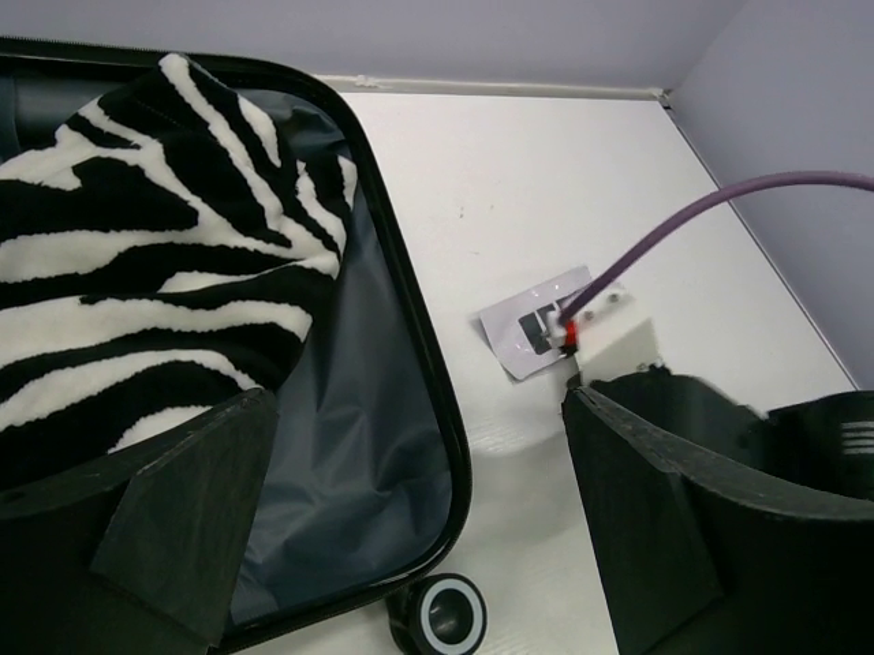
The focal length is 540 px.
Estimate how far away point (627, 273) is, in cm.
63.2
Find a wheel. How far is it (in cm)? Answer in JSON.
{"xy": [439, 617], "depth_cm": 34.7}
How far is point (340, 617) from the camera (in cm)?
36.6
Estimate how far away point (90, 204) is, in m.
0.33
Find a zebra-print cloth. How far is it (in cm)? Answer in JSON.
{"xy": [171, 242], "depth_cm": 34.5}
